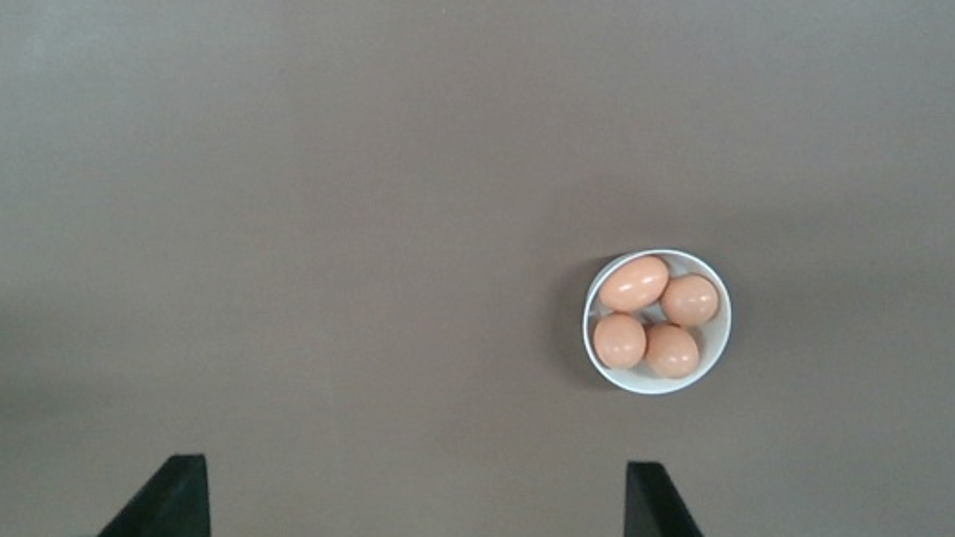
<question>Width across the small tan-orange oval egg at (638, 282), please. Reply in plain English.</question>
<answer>Looks like 36mm.</answer>
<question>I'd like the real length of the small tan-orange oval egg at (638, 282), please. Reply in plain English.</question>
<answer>Estimated 57mm.</answer>
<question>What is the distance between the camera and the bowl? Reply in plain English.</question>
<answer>Somewhere near 574mm.</answer>
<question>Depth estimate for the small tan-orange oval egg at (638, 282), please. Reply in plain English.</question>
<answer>It's roughly 558mm from the lens.</answer>
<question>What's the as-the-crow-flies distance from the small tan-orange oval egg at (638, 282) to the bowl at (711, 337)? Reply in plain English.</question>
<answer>roughly 80mm</answer>
